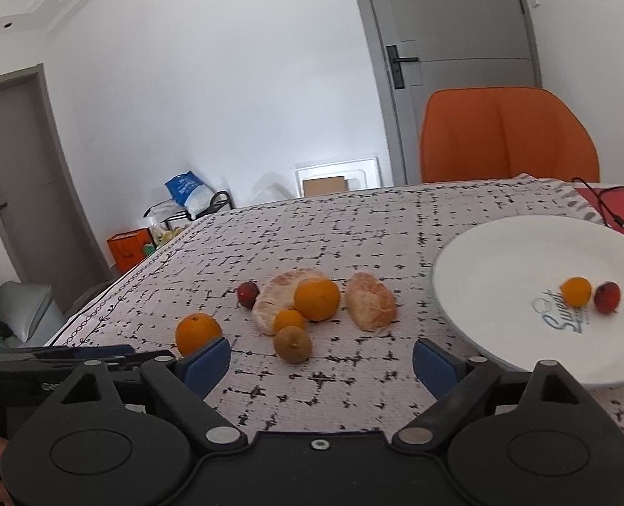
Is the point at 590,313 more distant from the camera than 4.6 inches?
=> yes
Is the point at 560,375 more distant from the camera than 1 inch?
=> yes
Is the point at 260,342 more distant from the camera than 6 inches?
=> yes
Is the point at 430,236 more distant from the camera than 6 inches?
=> yes
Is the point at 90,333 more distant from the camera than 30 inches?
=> no
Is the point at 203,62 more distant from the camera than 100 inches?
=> no
